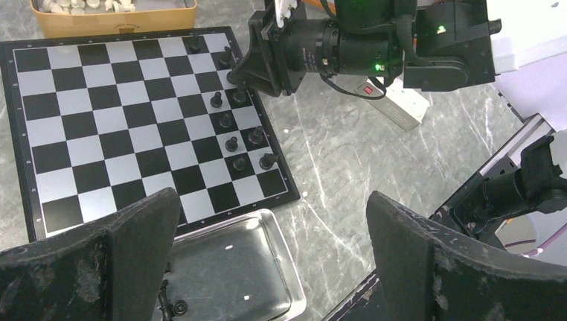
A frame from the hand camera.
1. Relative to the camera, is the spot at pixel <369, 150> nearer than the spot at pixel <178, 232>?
No
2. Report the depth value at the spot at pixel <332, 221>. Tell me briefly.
Maybe 43.1 centimetres.
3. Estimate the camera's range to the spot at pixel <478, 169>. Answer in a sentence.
It's 55.9 centimetres away.
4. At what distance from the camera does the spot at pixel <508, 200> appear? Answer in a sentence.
That's 48.0 centimetres.
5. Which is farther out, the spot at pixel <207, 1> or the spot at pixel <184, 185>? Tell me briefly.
Looks like the spot at pixel <207, 1>.
